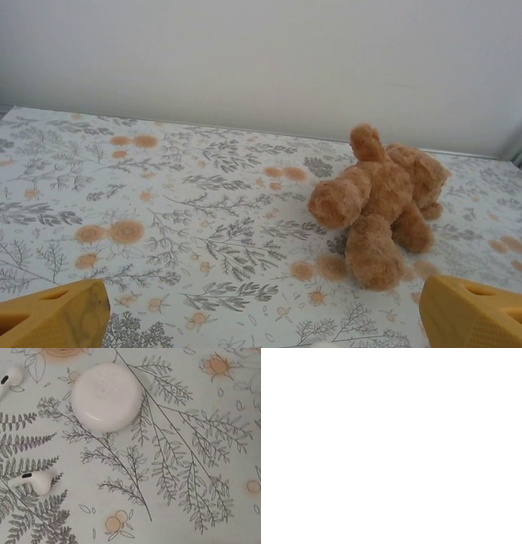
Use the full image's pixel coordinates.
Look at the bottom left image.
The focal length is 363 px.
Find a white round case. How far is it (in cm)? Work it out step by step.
Location: (107, 397)
Edges: (71, 397), (141, 397)
Apparent span = 141 - 71 = 70 px
Actual span ≈ 4.9 cm
Depth = focal length * actual span / apparent span = 363 * 4.9 / 70 = 25.4 cm
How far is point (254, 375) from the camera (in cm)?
25.3
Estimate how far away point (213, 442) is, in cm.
24.5
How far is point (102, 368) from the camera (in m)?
0.253
